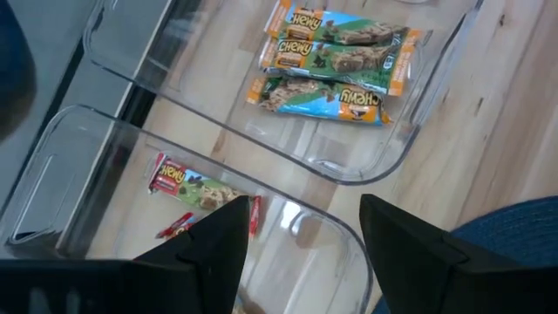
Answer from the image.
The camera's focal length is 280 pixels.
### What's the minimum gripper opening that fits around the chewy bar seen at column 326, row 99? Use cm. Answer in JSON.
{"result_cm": 3.3}

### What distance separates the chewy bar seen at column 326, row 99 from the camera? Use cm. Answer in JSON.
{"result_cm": 25.0}

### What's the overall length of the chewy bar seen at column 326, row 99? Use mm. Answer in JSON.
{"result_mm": 123}

